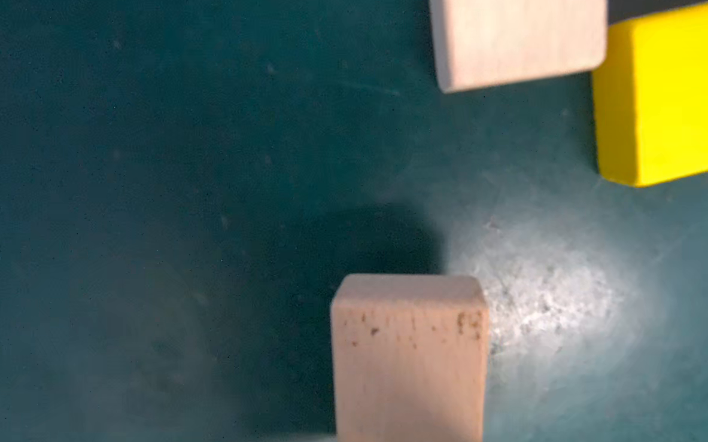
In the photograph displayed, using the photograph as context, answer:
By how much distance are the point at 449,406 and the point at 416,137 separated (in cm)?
5.0

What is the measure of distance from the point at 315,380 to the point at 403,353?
0.04 metres

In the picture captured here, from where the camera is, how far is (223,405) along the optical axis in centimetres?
10.6

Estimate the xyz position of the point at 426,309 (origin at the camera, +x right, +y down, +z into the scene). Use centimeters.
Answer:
(1.3, 1.5, 7.2)

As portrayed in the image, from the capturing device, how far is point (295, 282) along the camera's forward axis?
0.10m

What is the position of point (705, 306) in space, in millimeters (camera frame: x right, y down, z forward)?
(91, 21, 93)

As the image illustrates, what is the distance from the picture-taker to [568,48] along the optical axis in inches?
2.49

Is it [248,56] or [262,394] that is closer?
[248,56]

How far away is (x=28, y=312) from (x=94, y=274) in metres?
0.02

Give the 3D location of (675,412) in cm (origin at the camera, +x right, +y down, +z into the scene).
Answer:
(9.1, 5.1, 10.3)

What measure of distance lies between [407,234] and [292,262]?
0.03 metres

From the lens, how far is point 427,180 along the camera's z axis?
8.6cm

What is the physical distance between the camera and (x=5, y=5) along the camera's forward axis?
8.1 cm

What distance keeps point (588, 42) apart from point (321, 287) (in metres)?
0.07

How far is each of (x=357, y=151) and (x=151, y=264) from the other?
0.166 feet

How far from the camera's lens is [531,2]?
61 millimetres

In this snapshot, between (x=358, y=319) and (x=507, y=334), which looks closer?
(x=358, y=319)

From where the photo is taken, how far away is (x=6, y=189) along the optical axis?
91 mm

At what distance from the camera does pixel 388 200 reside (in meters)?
0.09

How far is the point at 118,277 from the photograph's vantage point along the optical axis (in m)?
0.10

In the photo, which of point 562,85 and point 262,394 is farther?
point 262,394
